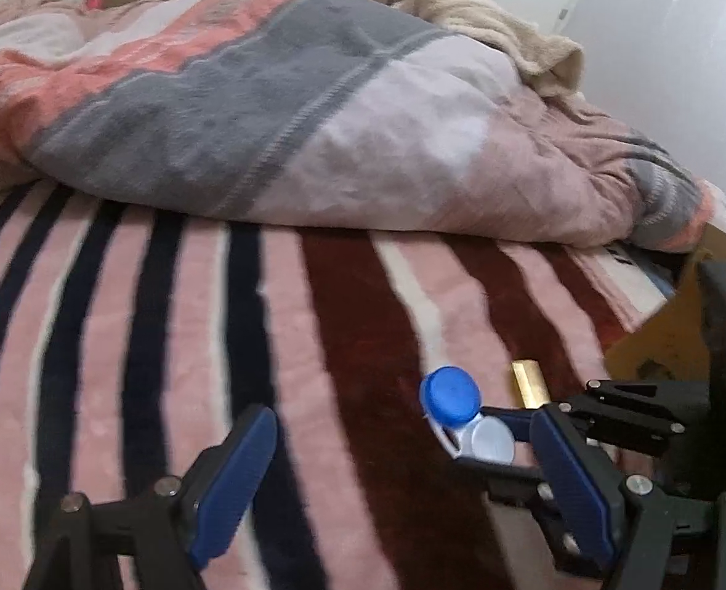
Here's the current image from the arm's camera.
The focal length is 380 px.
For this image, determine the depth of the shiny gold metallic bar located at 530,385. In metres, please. 0.259 m
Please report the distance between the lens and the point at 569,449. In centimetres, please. 8.3 cm
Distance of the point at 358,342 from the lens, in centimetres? 26.0 cm
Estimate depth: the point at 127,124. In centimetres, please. 25.4 cm
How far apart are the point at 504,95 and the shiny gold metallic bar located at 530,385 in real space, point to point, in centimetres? 42.3 cm
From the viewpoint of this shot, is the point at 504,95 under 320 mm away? no
